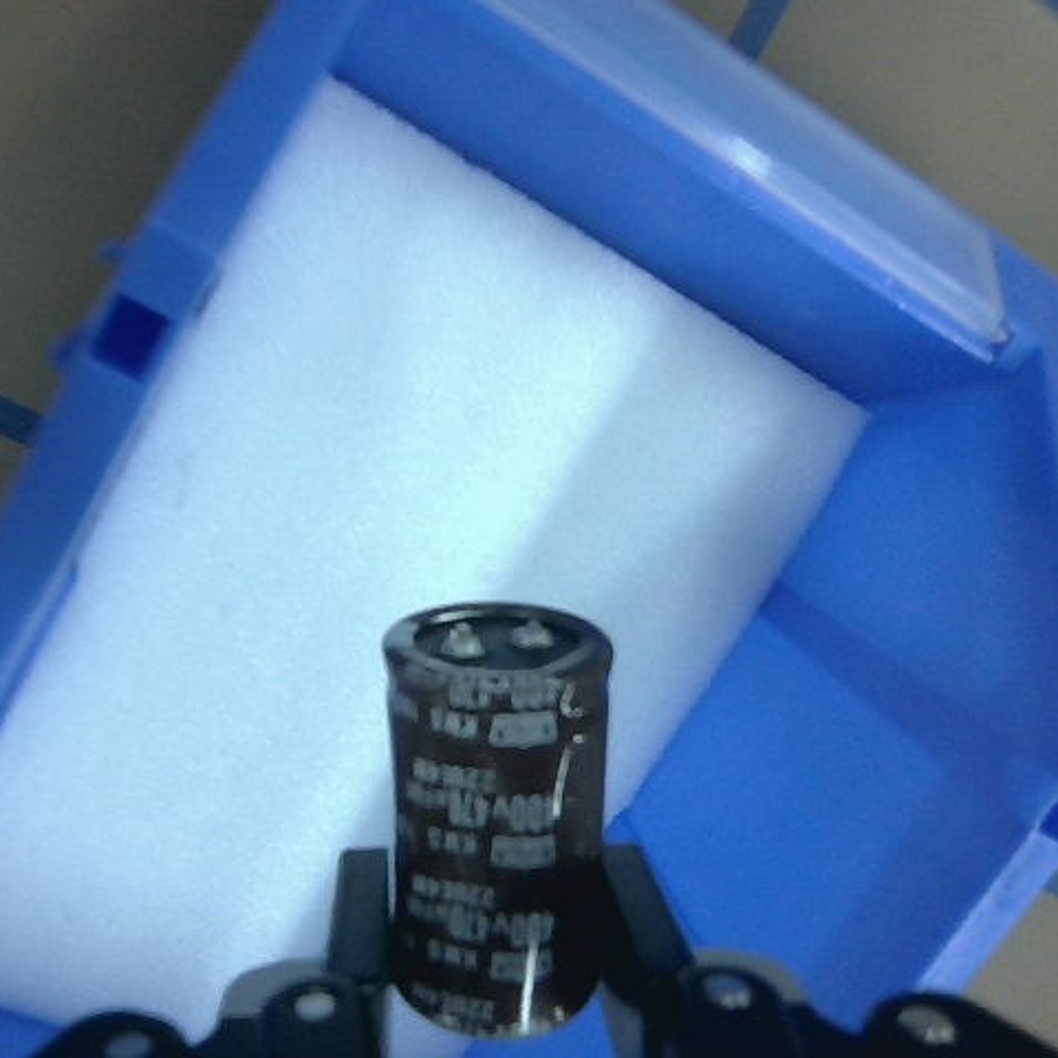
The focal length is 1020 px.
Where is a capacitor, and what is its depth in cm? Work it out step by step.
Location: (494, 814)
Edge pixels: (394, 822), (602, 820)
Size in the image = sqrt((602 - 394)^2 + (822 - 820)^2) = 208 px
True size: about 2.8 cm
Depth = focal length * true size / size in the image = 1020 * 2.8 / 208 = 13.7 cm
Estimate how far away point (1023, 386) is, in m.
0.262
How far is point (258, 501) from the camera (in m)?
0.291
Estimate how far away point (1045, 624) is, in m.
0.240
